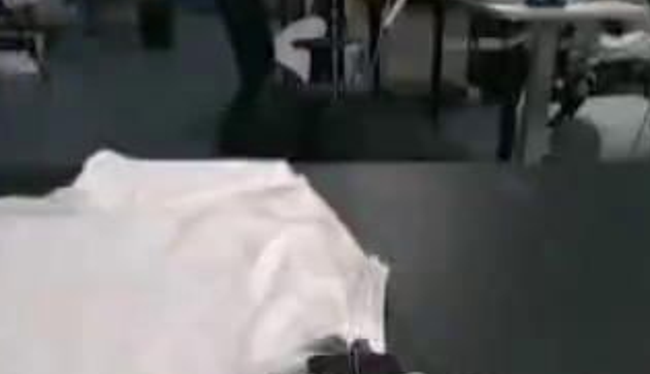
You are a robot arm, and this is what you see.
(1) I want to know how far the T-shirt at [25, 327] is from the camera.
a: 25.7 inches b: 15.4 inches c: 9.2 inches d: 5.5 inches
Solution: b
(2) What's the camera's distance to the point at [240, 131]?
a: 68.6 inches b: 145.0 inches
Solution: a
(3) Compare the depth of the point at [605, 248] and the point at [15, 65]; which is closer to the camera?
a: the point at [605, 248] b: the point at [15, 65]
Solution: a
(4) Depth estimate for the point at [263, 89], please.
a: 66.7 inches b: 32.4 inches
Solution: a
